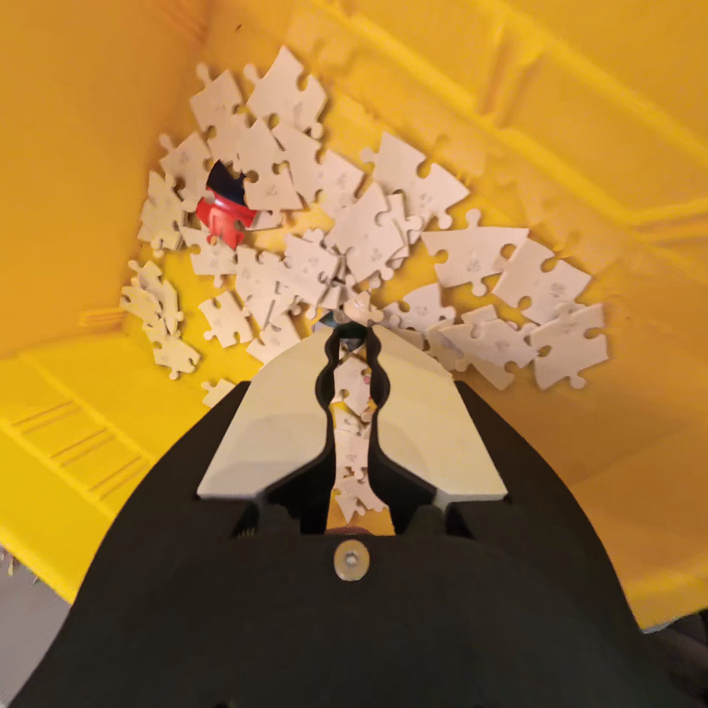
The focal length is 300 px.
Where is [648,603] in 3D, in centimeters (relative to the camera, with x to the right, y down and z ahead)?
(10.2, 8.7, 10.3)

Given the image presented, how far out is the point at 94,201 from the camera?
139 millimetres

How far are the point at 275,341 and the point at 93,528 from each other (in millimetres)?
112

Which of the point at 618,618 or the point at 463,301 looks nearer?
the point at 618,618

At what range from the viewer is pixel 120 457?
0.149 meters

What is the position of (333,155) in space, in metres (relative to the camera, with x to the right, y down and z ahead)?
(-0.009, -0.084, 0.125)

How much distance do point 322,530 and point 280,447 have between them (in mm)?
131

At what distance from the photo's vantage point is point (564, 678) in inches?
1.50

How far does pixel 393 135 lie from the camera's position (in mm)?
118

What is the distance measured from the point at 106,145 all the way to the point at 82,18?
40mm

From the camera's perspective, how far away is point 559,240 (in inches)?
4.11

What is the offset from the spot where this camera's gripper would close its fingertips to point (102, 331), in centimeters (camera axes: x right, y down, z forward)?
(-16.0, -0.4, 4.6)

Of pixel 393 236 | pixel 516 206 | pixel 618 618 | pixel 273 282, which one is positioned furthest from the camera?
pixel 273 282

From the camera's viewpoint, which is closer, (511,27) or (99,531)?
(511,27)

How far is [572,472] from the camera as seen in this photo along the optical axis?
5.53 inches

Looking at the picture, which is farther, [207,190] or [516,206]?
[207,190]

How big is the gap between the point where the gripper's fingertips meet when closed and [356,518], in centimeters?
12.3

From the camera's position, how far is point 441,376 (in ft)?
0.315

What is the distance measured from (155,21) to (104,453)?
0.185m

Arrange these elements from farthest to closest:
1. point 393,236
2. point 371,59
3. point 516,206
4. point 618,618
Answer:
point 393,236 → point 516,206 → point 371,59 → point 618,618

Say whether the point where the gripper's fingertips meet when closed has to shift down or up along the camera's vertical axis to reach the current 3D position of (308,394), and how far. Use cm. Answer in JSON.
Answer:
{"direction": "down", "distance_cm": 2.2}

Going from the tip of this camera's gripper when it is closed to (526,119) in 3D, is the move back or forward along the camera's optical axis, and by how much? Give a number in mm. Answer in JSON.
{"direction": "back", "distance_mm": 79}

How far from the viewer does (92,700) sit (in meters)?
0.036

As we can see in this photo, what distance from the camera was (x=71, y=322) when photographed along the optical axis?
0.169 m

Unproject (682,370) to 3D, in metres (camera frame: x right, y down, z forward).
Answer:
(0.128, 0.006, 0.116)

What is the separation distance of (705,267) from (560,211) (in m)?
0.035

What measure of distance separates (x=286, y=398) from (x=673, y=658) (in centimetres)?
154.5
